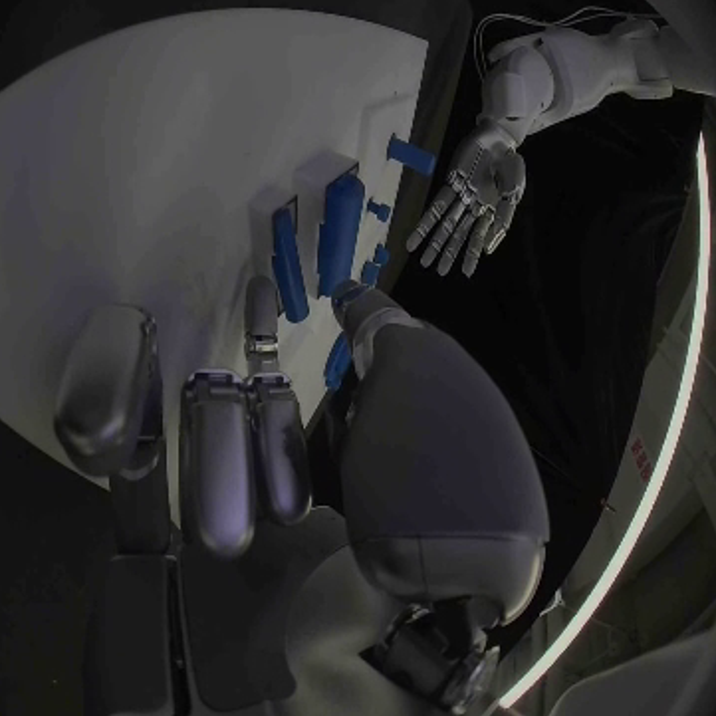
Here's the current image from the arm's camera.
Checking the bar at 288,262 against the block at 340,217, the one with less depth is the bar.
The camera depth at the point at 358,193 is 13 centimetres.
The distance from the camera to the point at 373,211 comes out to 22 centimetres.
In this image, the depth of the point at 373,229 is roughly 26 centimetres.
